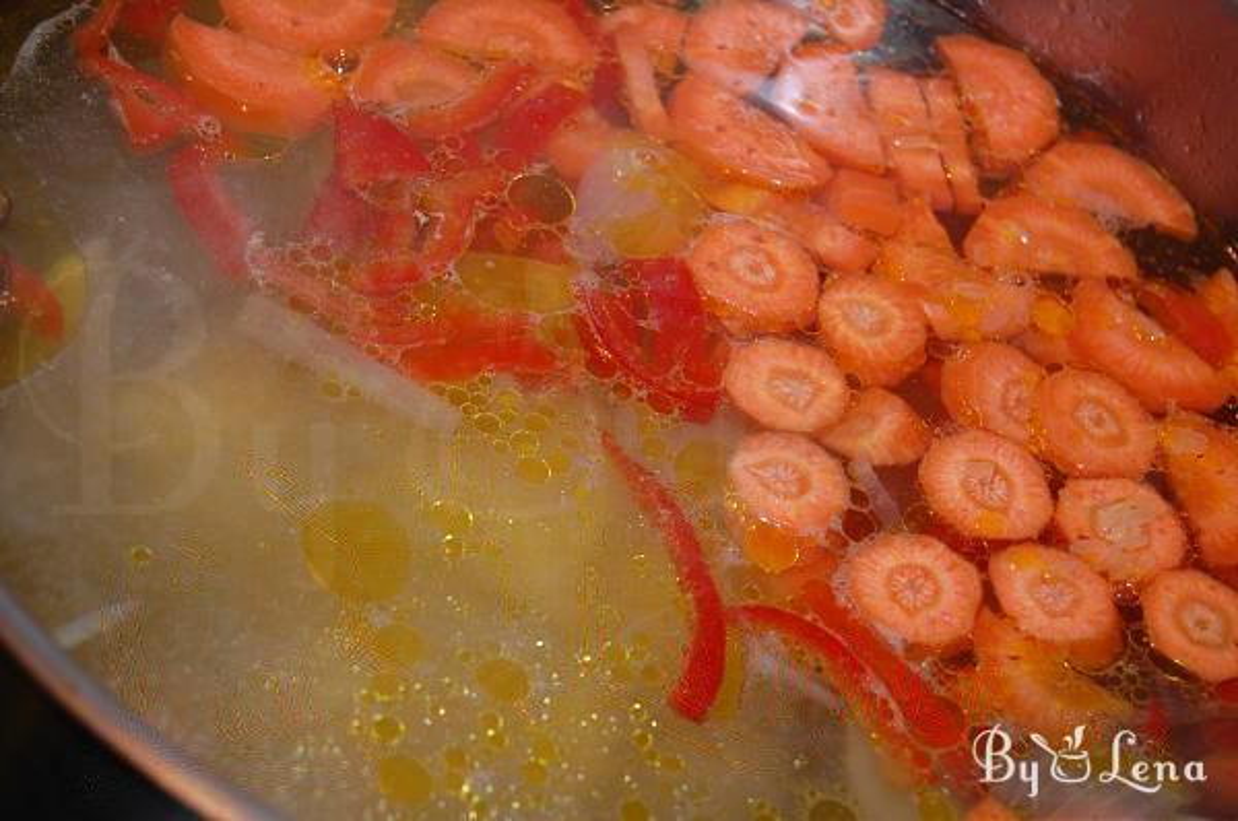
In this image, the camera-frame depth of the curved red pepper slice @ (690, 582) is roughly 30 cm.
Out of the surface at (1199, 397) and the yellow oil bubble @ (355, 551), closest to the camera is the yellow oil bubble @ (355, 551).
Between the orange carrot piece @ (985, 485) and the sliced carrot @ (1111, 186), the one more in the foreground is the orange carrot piece.
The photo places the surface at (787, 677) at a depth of 29 cm.
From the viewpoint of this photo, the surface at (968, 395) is 33 cm away.
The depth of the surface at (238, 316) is 31 cm.
